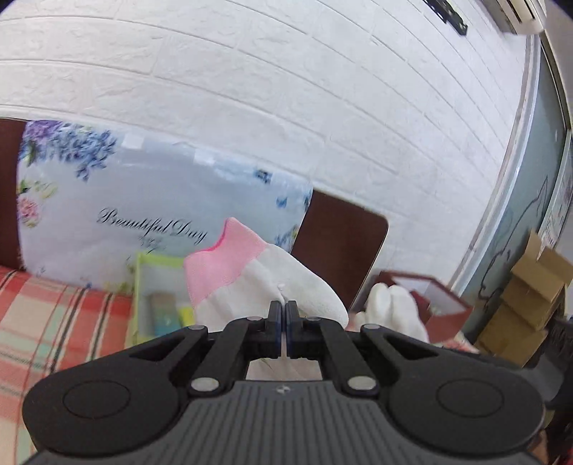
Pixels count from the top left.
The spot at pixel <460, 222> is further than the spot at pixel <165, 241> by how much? 30.4 cm
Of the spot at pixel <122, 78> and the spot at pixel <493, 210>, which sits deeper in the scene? The spot at pixel <493, 210>
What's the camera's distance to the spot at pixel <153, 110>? 31.2 cm
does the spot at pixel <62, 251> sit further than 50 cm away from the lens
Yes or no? No
